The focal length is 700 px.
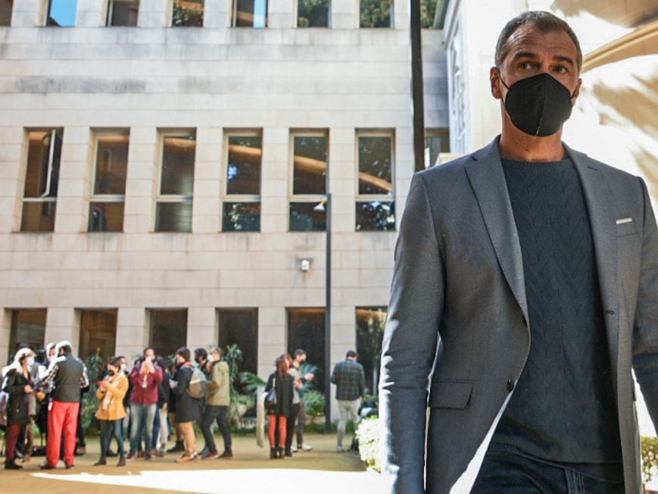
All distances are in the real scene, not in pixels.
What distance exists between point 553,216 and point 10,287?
67.3ft

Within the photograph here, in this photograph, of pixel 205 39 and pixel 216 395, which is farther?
pixel 205 39

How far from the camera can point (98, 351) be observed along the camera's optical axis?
65.7ft

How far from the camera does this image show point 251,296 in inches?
780

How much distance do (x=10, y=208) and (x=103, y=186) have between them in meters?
2.69

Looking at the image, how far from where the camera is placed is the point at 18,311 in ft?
66.6

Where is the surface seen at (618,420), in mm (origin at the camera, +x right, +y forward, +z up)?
(743, 1788, -444)

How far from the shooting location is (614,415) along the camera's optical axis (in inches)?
71.3

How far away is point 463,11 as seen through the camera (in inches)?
646

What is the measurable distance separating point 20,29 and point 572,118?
1861cm

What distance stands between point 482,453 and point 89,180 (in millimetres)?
20764

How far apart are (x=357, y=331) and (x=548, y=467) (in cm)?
1815

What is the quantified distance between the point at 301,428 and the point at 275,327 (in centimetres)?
543

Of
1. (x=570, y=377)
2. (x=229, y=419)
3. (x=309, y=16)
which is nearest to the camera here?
(x=570, y=377)

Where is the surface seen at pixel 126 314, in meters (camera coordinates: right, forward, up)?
(-5.75, 19.83, -1.93)

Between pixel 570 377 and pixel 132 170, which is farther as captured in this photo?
pixel 132 170

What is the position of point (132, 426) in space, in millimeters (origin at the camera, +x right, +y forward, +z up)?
(-3556, 12635, -3248)

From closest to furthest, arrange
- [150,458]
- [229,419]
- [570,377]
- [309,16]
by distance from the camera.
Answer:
[570,377] → [150,458] → [229,419] → [309,16]

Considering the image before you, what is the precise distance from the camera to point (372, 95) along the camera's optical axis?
2100cm

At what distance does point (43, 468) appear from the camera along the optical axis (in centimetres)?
1157

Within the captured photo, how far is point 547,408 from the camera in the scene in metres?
1.77

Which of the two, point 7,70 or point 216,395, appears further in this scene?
point 7,70

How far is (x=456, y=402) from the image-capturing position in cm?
179
